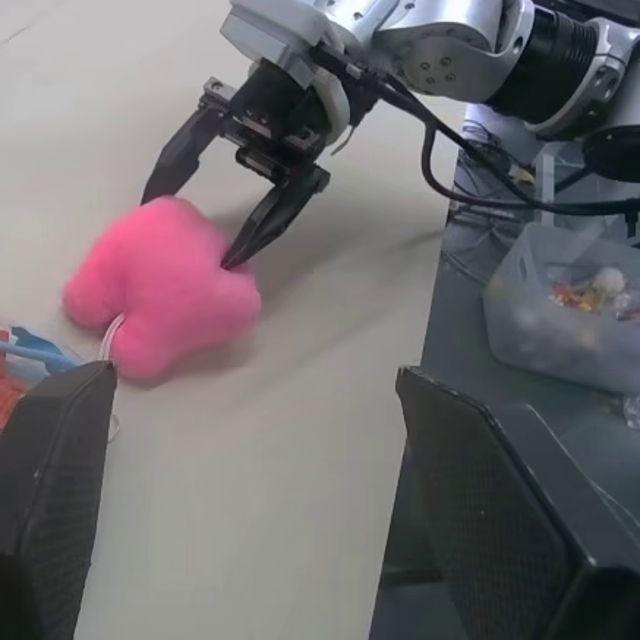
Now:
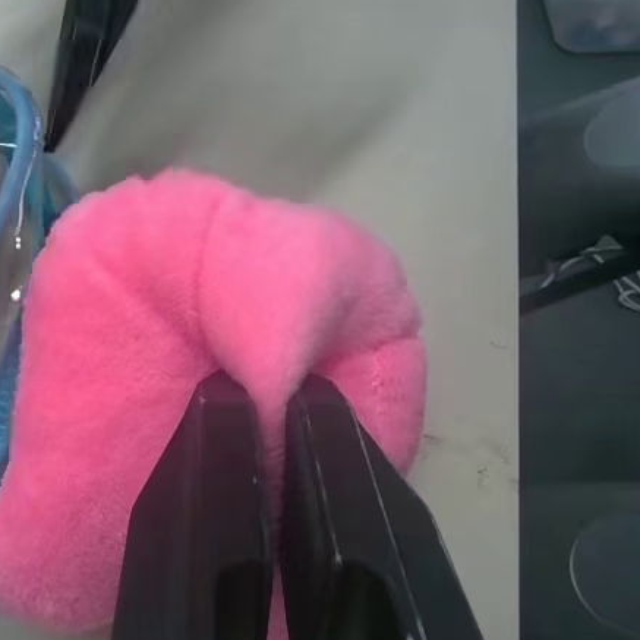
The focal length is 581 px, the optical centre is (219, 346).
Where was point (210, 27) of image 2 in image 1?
[231, 345]
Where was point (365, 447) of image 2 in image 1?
out of view
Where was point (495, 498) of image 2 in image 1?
out of view
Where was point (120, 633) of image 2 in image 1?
on the gripper
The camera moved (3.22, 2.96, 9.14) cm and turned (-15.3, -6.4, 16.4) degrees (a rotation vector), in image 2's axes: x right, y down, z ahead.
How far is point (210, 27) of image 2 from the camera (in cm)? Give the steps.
Match in image 1: (231, 345)
Lens distortion: small
Corrected for the turn = (231, 345) rotated by (15.3, 6.4, -16.4) degrees = (274, 174)
Parallax in y = 174 - 27 = 147 px
Pixels from centre = 174 - 346 = -172 px
Depth = (focal length × move down - pixels from centre × move ahead) / parallax = (581 × 2.96 - (-172) × 9.14) / 147 = (1719.76 - (-1572.08)) / 147 = 3291.84 / 147 = 22.4 cm
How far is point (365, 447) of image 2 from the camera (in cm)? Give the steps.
Match in image 1: out of view, so can't triangulate
Estimated depth ≈ 7.0 cm
